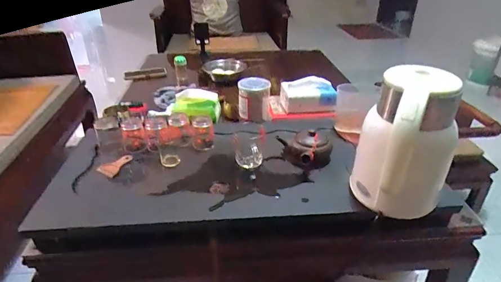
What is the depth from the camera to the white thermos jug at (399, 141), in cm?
57.8
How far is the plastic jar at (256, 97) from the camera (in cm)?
94.7
